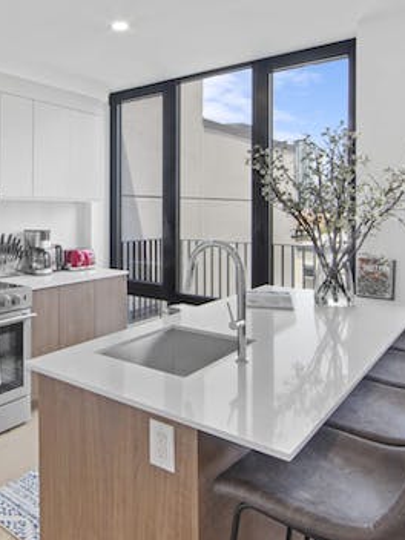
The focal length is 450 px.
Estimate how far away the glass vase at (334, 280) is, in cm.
240.2
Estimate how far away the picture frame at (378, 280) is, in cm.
263.9
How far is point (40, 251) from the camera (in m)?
3.590
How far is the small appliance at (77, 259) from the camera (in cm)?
382.4
